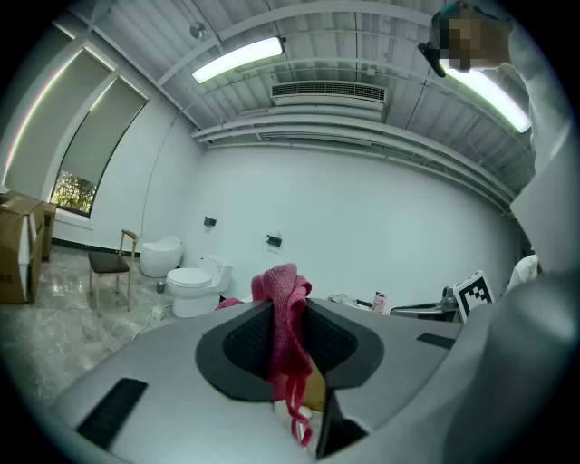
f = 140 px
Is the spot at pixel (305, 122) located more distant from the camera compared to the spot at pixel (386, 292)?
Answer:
yes
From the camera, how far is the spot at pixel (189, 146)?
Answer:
The spot at pixel (189, 146) has a depth from the camera of 2.04 m.
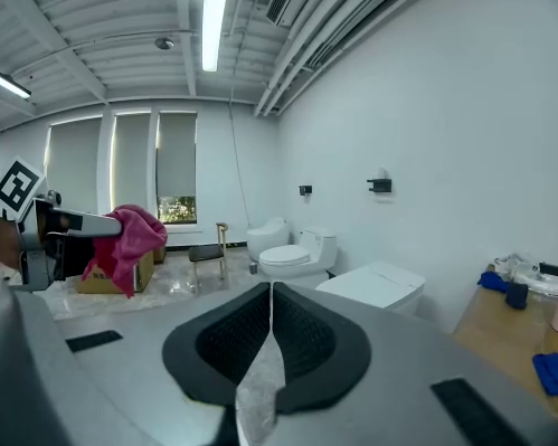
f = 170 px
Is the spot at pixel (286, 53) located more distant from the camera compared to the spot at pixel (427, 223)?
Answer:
yes
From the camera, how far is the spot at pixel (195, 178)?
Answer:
The spot at pixel (195, 178) has a depth from the camera of 2.62 m.
